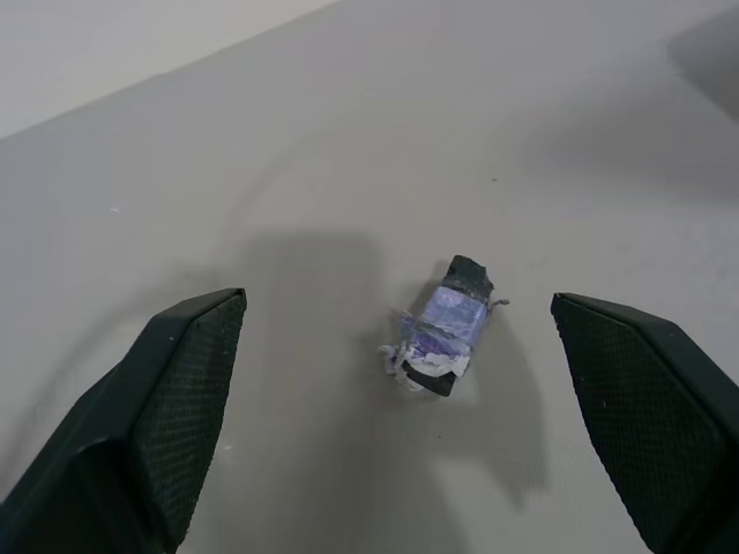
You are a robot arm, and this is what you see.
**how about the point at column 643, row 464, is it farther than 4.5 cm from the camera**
yes

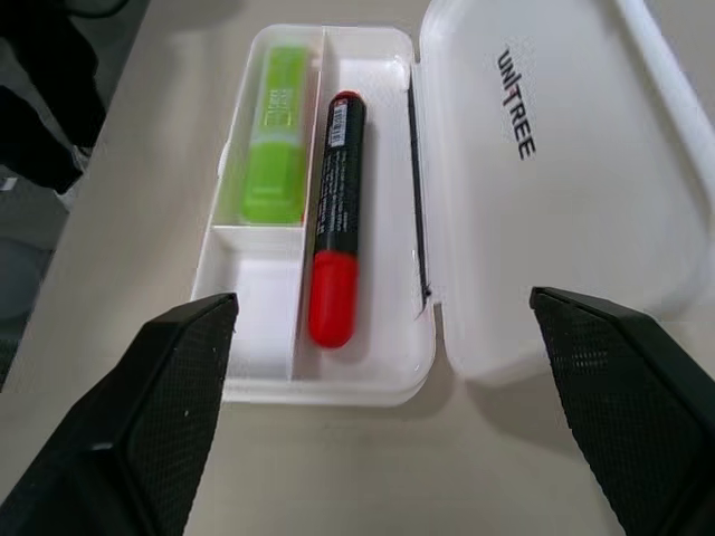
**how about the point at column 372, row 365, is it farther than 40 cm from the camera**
no

